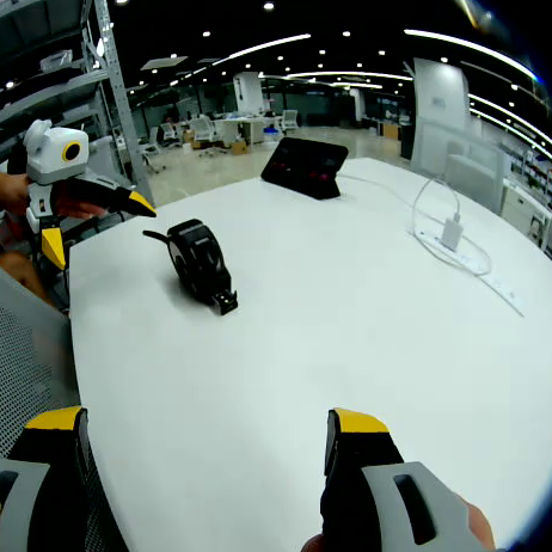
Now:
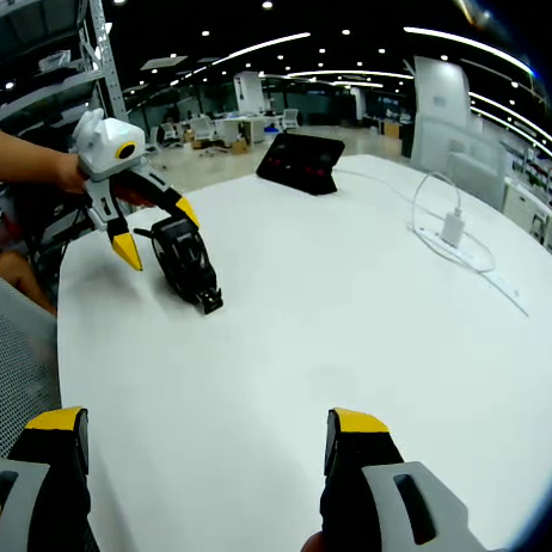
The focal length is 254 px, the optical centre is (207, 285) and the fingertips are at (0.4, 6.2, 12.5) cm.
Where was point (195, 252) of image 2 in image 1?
[213, 256]
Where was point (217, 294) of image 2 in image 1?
[233, 296]
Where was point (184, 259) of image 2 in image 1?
[202, 262]
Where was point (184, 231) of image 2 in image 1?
[202, 235]
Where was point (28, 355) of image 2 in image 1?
[40, 356]
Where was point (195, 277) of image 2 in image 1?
[211, 280]
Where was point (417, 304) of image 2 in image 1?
[418, 305]
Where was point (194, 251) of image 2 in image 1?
[211, 255]
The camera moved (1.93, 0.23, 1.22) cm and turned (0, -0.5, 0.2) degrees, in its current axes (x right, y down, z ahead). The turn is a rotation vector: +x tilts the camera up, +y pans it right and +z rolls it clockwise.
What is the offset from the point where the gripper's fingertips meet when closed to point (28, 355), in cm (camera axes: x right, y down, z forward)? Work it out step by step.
In image 1: (40, 356)
Lens distortion: too large to triangulate
Depth: about 25.0 cm
Right of the camera: about -22.4 cm
Down from the camera: about 8.8 cm
Offset = (right, down, depth) - fingertips = (-22.4, 8.8, 25.0) - (0.4, 6.2, 12.5) = (-22.8, 2.6, 12.5) cm
Would the fingertips close on that exact spot? no
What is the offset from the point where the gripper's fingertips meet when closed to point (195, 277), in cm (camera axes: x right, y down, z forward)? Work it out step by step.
In image 1: (211, 280)
Lens distortion: small
Without the rotation = (211, 280) rotated by (0, 0.5, -0.2) degrees = (213, 280)
Parallax in x = 213 - 195 = 18 px
Pixels from centre = 213 - 207 = 6 px
Depth = (focal length * move right - pixels from centre * move ahead) / parallax = (254 * 1.93 - 6 * 1.22) / 18 = (490.22 - 7.32) / 18 = 482.9 / 18 = 26.8 cm
Right of the camera = (x - centre x) * depth / focal length = (195 - 207) * 26.8 / 254 = -1.3 cm
Down from the camera = (y - centre y) * depth / focal length = (277 - 285) * 26.8 / 254 = -0.8 cm
Offset = (right, down, depth) - fingertips = (-1.3, -0.8, 26.8) - (0.4, 6.2, 12.5) = (-1.7, -7.0, 14.3) cm
Would the fingertips close on that exact spot? no
